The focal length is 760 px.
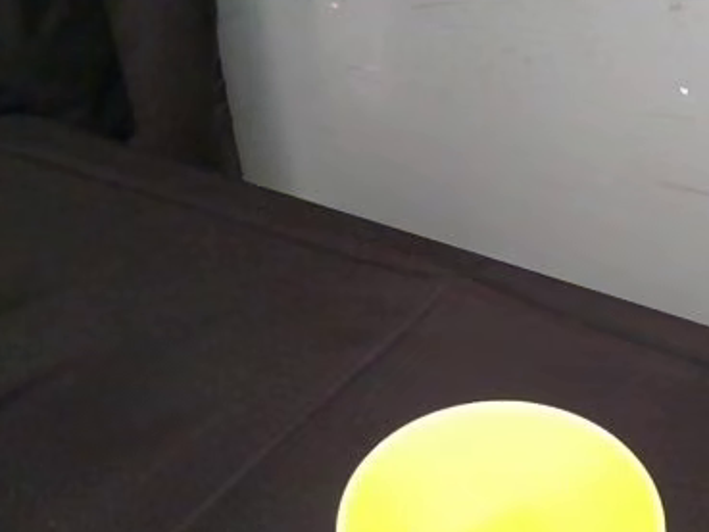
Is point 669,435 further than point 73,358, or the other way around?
point 73,358

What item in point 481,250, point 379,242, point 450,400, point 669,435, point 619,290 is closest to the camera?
point 669,435

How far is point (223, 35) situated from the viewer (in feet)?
3.307

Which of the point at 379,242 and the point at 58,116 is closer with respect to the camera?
the point at 379,242

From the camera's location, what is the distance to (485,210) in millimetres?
844

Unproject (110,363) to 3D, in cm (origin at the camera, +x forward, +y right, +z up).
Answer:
(45.5, -14.0, -5.8)

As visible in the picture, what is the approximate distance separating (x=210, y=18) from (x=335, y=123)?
0.187 metres

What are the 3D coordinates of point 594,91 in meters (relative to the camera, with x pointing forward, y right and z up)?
(0.689, 0.222, 0.162)

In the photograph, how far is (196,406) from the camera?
0.414 meters

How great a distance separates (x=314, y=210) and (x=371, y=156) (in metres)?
0.347

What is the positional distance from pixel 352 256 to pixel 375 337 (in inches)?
3.76

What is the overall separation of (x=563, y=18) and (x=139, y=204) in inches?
15.80

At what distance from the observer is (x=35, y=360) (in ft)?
1.531

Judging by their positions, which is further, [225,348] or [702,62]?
[702,62]

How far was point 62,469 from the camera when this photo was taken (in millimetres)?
385

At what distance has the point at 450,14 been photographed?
76.1 centimetres

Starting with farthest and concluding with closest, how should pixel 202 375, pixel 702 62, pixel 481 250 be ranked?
pixel 481 250
pixel 702 62
pixel 202 375

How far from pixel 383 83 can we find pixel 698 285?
15.93 inches

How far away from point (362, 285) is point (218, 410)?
0.441ft

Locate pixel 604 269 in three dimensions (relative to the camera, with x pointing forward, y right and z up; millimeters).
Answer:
(770, 261, -4)

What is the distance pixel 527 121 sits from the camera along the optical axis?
0.754 meters

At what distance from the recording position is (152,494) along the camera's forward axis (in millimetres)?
364

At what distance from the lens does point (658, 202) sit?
69.2cm
